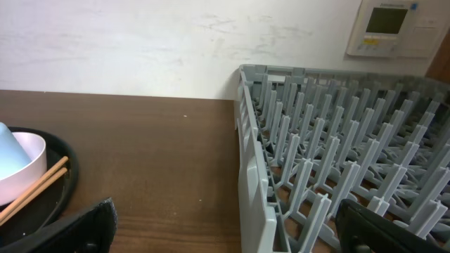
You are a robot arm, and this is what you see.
Turned upside down by a half turn, would the image show the light-blue cup at (x=15, y=159) in its left half?
=> No
Does dragging the round black tray at (x=43, y=210) leftward take it away from the middle of the image?
=> Yes
Would the round black tray at (x=43, y=210) get closer to the centre if the camera's view shifted right?
=> No
